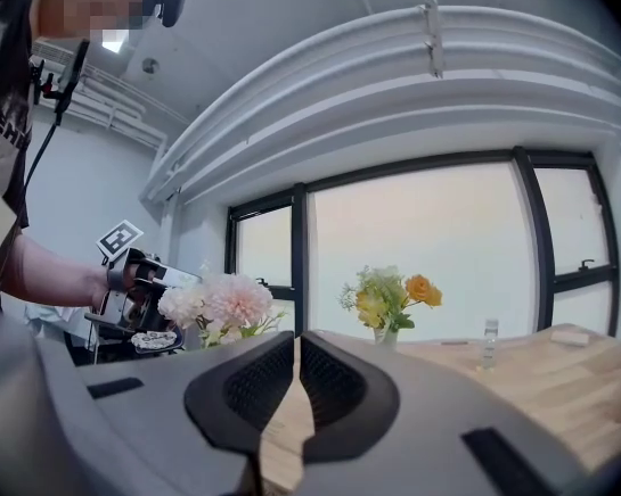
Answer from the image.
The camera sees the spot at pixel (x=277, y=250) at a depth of 1465 millimeters.
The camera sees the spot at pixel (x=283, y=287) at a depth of 1326 millimeters.
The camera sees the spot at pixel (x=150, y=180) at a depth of 1299 millimeters.
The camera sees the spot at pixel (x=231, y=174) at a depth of 1434 millimeters.
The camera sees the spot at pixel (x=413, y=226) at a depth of 1025 millimeters.
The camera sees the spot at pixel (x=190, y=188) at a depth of 1633 millimeters.
